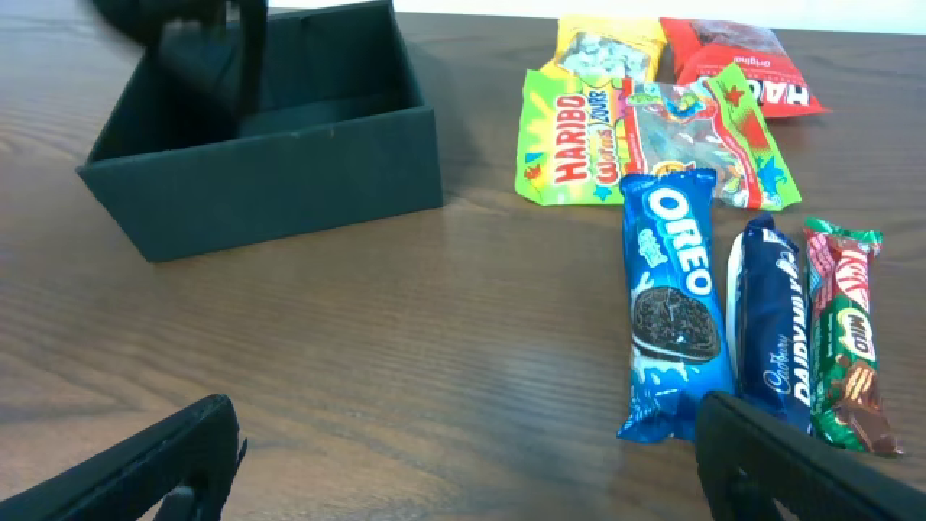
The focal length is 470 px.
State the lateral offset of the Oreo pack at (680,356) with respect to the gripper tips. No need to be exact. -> 9 centimeters to the right
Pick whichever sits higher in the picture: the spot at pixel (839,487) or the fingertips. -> The fingertips
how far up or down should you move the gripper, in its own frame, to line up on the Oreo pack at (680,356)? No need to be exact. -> 5 centimeters down
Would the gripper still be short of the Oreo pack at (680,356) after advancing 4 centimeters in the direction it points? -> Yes
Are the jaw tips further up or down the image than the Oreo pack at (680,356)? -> Down
